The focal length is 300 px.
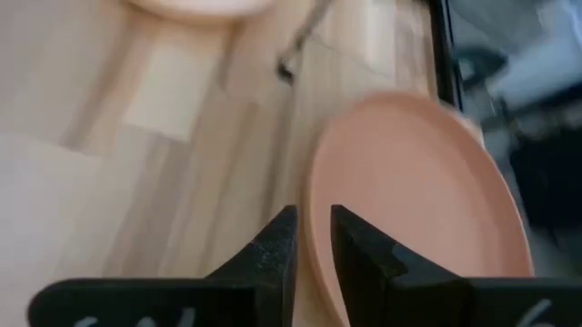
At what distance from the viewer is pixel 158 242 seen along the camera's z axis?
0.551 ft

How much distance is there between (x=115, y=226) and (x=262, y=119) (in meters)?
0.121

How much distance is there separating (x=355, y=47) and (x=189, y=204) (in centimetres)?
23.4

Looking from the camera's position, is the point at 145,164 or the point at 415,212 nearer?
the point at 145,164

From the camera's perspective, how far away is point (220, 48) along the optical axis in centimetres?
23.1

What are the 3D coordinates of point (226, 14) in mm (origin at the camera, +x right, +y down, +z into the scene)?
(-51, -121, 236)

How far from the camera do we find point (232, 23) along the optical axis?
0.245m

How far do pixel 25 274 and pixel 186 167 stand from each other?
0.304 feet

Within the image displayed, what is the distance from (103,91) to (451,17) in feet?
1.410

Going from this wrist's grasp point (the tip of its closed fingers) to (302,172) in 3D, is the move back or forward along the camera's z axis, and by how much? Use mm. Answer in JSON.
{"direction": "forward", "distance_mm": 67}

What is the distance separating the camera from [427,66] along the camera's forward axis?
36.2cm

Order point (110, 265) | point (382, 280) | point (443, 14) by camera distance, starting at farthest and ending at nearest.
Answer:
point (443, 14) > point (110, 265) > point (382, 280)

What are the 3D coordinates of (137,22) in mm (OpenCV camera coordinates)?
(-108, -101, 207)

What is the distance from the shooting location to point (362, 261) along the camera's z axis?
0.077 m

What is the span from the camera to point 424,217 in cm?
21.5

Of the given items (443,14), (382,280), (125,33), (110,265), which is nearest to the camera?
(382,280)

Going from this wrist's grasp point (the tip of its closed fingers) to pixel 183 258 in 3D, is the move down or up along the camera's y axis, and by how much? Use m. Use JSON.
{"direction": "down", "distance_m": 0.036}

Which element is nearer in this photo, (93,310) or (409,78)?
(93,310)

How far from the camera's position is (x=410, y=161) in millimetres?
227

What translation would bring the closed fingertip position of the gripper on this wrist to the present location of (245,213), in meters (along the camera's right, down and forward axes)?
(-0.040, 0.014, 0.087)

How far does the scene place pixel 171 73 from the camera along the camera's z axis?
0.674 ft

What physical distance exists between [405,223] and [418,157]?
0.188 feet

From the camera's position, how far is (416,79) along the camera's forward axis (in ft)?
1.116

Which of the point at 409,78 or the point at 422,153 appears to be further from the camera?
the point at 409,78

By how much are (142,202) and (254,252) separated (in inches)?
5.08

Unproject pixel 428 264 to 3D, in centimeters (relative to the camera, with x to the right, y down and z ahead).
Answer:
(3.0, 2.2, 6.4)

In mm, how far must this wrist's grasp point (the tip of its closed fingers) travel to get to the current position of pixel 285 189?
63
